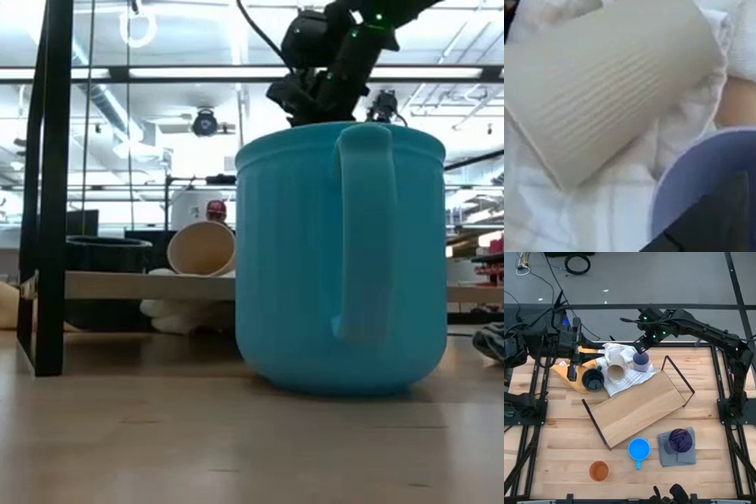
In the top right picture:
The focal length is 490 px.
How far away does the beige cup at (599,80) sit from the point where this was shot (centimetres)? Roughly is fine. 24 centimeters
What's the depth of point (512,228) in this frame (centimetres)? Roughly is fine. 32 centimeters
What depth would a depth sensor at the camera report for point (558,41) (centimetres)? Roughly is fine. 24 centimeters
